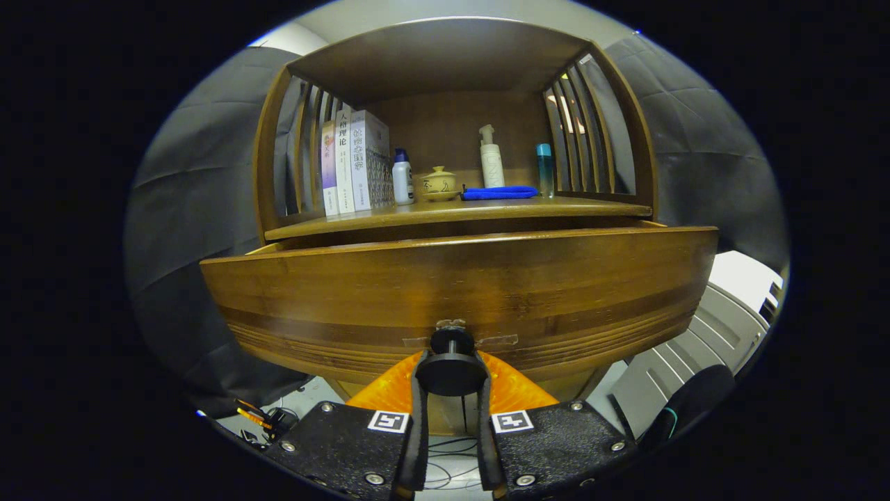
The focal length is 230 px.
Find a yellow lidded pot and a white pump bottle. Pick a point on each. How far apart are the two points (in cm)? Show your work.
Yellow lidded pot: at (438, 183), depth ~ 50.3 cm
White pump bottle: at (491, 160), depth ~ 51.4 cm
Gap across the image ~ 15.4 cm
Depth gap = 51.4 - 50.3 = 1.1 cm
Total distance = sqrt(gap across the image**2 + depth gap**2) = sqrt(15.4**2 + 1.1**2) = 15.4 cm
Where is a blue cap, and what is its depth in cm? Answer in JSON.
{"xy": [400, 155], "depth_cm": 46.8}
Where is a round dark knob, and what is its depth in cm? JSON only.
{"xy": [452, 369], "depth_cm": 10.4}
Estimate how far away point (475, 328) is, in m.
0.143
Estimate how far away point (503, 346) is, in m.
0.147
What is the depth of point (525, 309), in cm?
13.7
